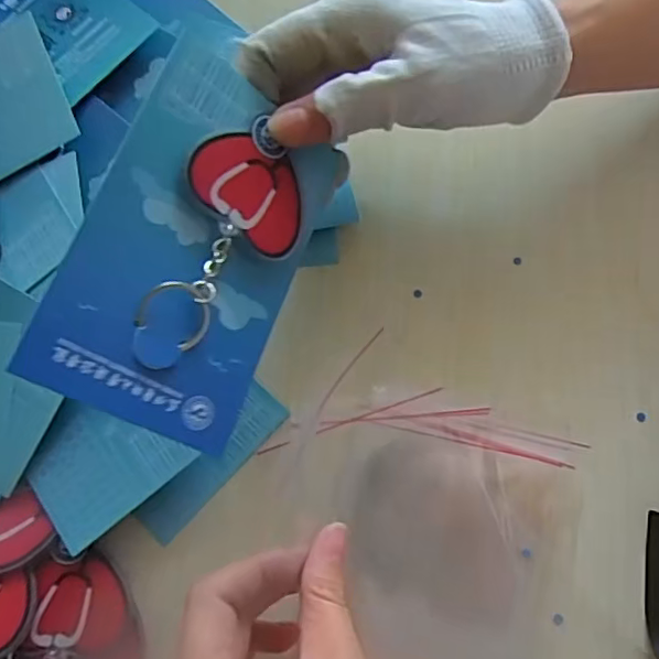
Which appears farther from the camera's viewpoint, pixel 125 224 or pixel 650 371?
pixel 650 371

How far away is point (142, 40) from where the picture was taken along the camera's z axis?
1.064ft

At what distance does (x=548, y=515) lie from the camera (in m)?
0.27

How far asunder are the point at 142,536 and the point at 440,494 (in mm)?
132

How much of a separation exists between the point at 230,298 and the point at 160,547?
0.12 meters

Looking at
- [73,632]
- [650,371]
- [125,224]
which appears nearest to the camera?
[125,224]

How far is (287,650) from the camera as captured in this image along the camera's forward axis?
24.4 cm

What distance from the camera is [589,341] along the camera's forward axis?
0.967ft

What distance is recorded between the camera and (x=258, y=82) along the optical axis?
9.62 inches

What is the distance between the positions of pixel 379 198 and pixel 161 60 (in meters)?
0.14

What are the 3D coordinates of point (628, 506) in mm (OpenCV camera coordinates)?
(128, 76, 272)

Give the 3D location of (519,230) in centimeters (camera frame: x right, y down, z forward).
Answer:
(9.4, -4.9, 31.3)

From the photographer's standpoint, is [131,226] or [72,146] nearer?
[131,226]

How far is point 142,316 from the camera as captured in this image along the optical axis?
214 millimetres

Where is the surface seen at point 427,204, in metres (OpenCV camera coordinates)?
(0.049, -0.063, 0.319)

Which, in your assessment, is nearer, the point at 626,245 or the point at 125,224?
the point at 125,224

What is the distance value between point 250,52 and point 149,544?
20.9 cm

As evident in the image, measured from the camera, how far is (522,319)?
301 millimetres

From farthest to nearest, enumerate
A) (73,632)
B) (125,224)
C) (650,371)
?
1. (650,371)
2. (73,632)
3. (125,224)

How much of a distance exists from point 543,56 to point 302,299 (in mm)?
148

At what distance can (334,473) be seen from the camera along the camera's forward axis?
285 mm

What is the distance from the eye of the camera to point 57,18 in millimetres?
335

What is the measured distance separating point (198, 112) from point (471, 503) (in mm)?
196
